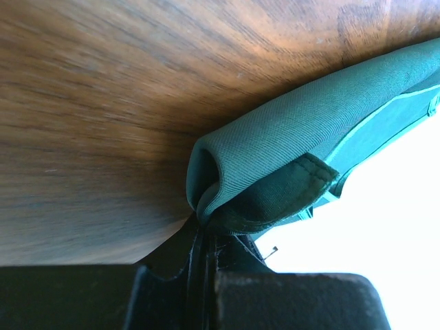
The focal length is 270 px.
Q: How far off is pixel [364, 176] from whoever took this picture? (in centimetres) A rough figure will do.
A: about 63 centimetres
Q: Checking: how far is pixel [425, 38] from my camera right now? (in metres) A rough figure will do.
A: about 0.14 metres
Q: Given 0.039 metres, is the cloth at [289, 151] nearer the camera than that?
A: nope
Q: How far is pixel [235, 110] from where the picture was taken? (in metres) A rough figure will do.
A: about 0.09 metres
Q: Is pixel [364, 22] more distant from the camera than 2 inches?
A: yep
